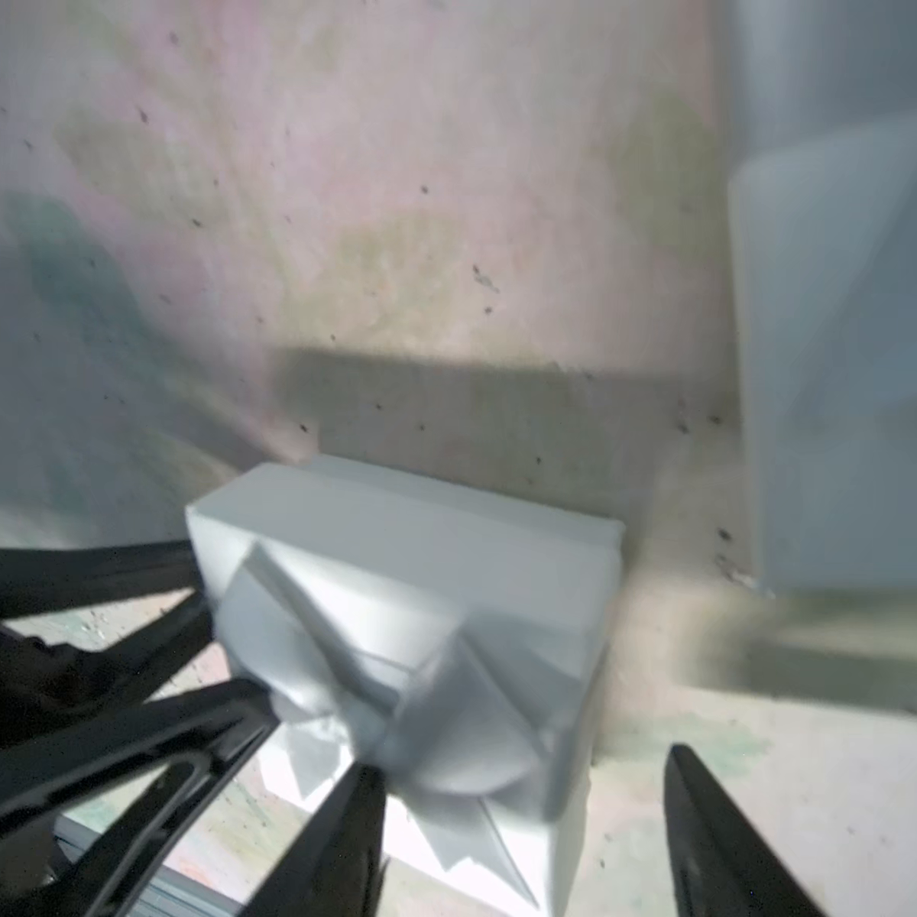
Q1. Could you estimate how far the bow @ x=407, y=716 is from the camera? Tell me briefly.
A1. 8.1cm, roughly.

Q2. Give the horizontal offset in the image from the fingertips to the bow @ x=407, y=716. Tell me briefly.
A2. Should be 1.7cm to the left.

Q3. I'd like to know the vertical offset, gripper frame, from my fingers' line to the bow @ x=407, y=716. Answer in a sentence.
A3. That's 2.0cm up, gripper frame.

